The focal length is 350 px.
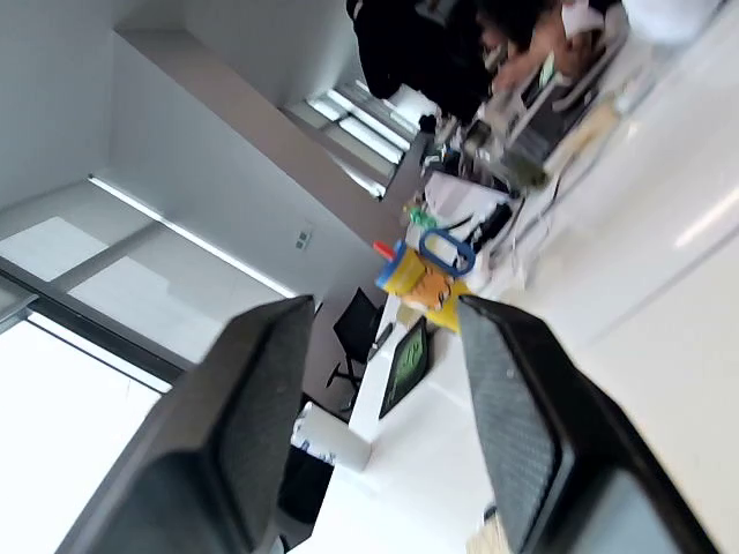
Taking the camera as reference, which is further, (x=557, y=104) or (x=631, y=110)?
(x=557, y=104)

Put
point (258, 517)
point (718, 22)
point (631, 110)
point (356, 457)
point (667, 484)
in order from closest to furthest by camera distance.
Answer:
point (667, 484) → point (258, 517) → point (718, 22) → point (631, 110) → point (356, 457)

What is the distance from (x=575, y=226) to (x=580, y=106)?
1.232ft

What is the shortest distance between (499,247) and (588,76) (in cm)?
42.0

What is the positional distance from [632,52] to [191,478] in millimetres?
927

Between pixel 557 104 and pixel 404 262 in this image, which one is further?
pixel 557 104

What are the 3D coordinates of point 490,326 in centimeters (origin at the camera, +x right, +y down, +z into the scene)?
(2.6, 0.7, 7.9)

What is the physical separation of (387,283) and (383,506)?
0.374 meters

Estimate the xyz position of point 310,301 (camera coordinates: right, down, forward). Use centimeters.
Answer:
(-1.9, 0.2, 10.2)

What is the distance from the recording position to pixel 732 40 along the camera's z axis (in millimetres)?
409

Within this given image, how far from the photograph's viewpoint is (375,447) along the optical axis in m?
0.776

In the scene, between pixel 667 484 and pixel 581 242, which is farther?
pixel 581 242

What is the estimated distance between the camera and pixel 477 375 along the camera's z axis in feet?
0.283

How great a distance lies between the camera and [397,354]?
101.3cm

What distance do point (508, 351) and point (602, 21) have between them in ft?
3.779

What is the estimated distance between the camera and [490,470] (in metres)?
0.080

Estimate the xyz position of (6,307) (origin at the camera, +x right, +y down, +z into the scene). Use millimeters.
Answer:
(-2015, 78, 1882)

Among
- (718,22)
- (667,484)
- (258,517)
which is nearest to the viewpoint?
(667,484)

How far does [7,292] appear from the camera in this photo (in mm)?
1923

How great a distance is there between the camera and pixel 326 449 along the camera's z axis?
2.493ft

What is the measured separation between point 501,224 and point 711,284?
1.756 ft

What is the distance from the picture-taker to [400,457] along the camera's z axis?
63.9 centimetres

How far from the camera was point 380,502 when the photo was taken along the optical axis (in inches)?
24.06
